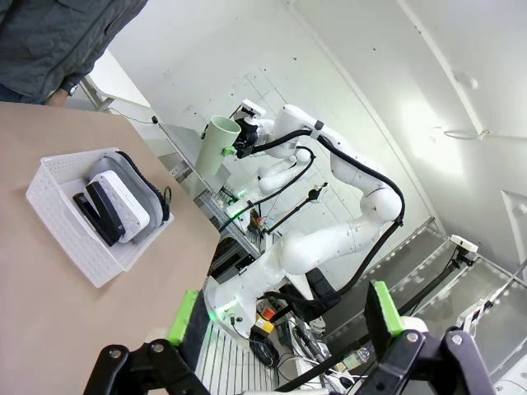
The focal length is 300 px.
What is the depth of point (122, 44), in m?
2.829
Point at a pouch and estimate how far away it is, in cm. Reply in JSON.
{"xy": [152, 193], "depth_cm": 56.2}
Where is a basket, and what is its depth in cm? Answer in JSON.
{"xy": [58, 217], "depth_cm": 36.0}
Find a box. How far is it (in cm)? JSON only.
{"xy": [124, 200], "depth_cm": 50.4}
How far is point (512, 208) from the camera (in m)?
2.077
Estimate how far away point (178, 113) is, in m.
3.586
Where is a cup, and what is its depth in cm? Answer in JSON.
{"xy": [216, 146], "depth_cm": 74.4}
